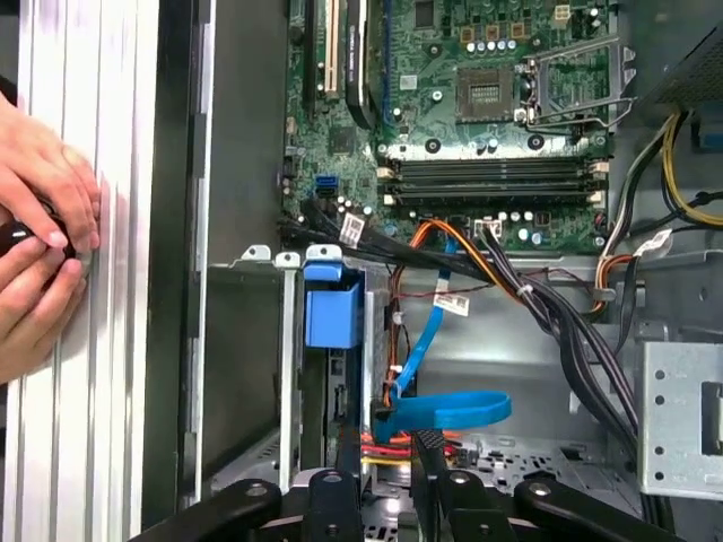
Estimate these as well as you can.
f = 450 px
[request] Need depth of pixel <585, 501> from the camera. Answer in centimetres.
[reply] 10.3 cm
[request] How far back is pixel <36, 494> relative to pixel <493, 324>, as seen by the camera? Answer in centimetres.
[reply] 8.0 cm
[request] the depth at pixel <425, 90>? Answer in centimetres.
[reply] 34.7 cm
[request] From the camera, how far is pixel <268, 185>? Answer in centimetres.
[reply] 33.5 cm
[request] How far is pixel <302, 207> from me, looking through this camera? Answer in centimetres.
[reply] 32.3 cm
[request] Tell me how far it is between pixel <36, 494> and pixel <407, 353>. Answer in centimetres.
[reply] 39.3 cm
[request] Along the viewing direction, how far away is pixel <407, 353>? Answer in centimetres.
[reply] 32.6 cm
[request] What is the direct line distance between pixel <585, 501> and pixel <302, 207>? Answer in centimetres.
[reply] 26.0 cm
